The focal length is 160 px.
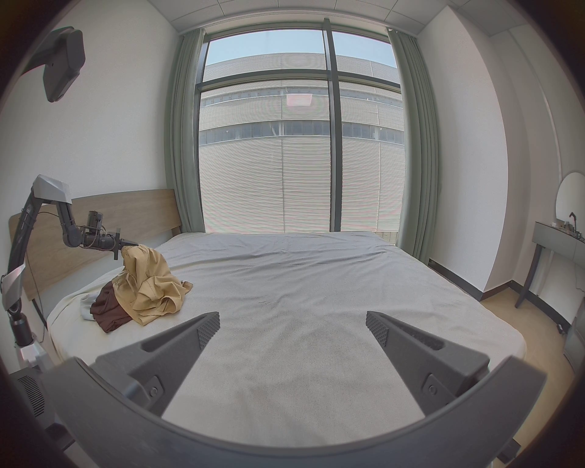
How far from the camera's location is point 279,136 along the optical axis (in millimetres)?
1413

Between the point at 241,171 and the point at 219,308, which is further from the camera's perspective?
the point at 241,171

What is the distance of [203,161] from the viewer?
144.9 cm

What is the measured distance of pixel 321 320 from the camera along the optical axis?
0.448 metres

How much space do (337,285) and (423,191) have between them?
1437mm

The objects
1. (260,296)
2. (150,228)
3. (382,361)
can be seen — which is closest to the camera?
(382,361)

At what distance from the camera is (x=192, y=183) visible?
134.8 centimetres

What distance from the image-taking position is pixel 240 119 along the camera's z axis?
1358mm

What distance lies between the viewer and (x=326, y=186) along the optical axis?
5.073 ft

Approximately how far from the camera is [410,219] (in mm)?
1351

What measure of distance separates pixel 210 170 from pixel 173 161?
1.328 feet

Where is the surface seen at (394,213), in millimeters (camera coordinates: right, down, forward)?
(1099, -222, 1496)

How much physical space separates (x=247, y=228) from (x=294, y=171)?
0.753 meters

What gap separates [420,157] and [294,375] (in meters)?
1.888

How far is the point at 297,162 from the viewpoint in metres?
1.481

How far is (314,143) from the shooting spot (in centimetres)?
143.4

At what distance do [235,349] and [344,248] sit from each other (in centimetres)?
88.7

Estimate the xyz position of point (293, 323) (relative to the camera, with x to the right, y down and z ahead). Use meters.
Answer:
(0.004, 0.272, 0.442)

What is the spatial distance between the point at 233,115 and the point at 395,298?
1.964 metres

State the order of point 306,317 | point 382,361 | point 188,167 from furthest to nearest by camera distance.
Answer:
1. point 188,167
2. point 306,317
3. point 382,361

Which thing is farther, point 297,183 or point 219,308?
point 297,183

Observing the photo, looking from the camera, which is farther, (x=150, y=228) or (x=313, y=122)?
(x=313, y=122)

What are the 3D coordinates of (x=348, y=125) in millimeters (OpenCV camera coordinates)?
(553, -1058, 1298)
